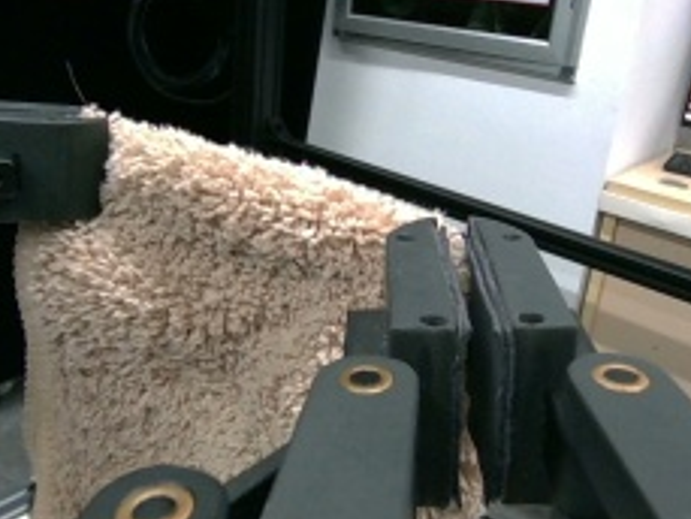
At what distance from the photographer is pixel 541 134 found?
1.321 metres

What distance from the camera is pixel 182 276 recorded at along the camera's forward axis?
0.512ft

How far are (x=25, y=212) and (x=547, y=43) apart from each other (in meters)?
1.273

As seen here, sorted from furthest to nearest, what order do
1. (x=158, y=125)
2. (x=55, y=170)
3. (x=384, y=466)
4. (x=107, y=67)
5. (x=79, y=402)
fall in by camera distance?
(x=158, y=125) > (x=107, y=67) > (x=79, y=402) > (x=55, y=170) > (x=384, y=466)

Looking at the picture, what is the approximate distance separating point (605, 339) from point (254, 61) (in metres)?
0.954

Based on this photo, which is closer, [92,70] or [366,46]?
[92,70]

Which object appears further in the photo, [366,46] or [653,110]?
[366,46]

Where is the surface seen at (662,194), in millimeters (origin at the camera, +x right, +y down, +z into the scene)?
(605, -124, 1204)

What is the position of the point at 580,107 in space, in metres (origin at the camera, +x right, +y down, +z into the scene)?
(0.466, -0.301, 1.252)

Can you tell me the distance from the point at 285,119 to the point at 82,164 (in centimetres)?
138.0

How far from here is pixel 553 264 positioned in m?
1.383

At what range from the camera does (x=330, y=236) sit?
0.153 m

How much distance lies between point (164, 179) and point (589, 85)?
123.7 centimetres

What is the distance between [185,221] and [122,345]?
3.3 cm

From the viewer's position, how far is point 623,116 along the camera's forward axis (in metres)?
1.223

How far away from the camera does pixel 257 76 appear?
139.7 centimetres

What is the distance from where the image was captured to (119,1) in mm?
1332

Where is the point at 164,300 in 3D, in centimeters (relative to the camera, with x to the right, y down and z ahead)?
(-4.2, 0.9, 15.6)

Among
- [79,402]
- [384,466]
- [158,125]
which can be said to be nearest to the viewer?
[384,466]

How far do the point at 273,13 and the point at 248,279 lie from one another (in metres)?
1.312

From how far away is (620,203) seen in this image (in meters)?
1.237

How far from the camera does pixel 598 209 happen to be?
4.199 ft
